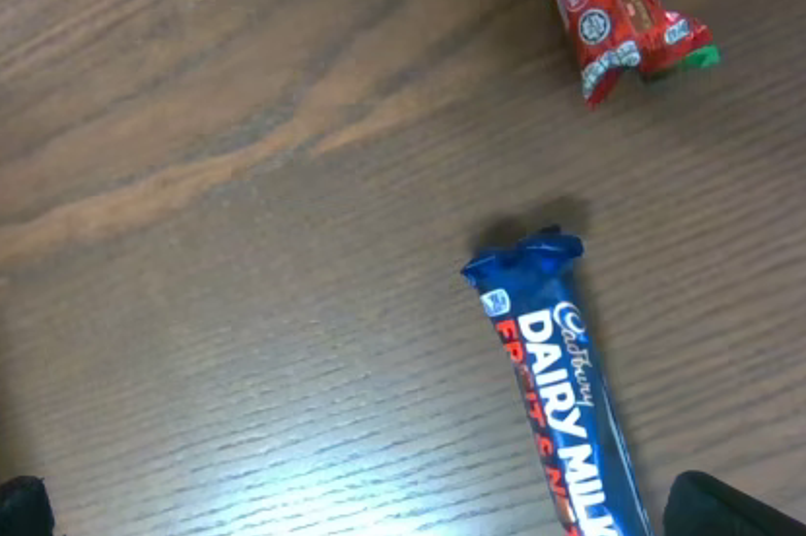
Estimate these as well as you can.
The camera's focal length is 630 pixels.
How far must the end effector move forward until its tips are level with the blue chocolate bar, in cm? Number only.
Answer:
10.7
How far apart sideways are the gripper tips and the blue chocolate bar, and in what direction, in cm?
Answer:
5.2 to the right
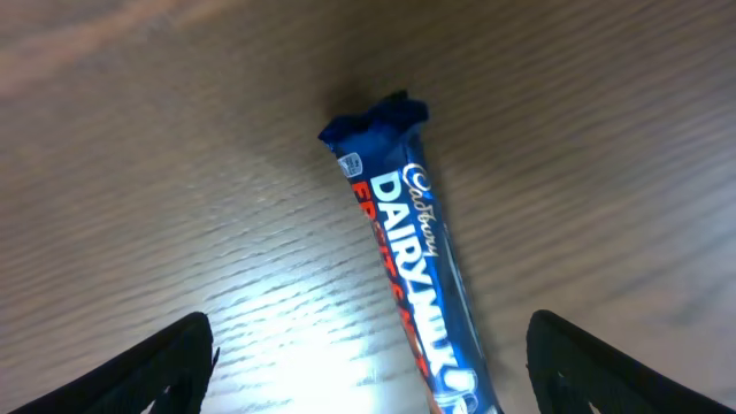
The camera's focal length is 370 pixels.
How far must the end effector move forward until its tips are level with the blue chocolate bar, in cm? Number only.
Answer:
4.9
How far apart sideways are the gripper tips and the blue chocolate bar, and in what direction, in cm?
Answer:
0.2 to the right
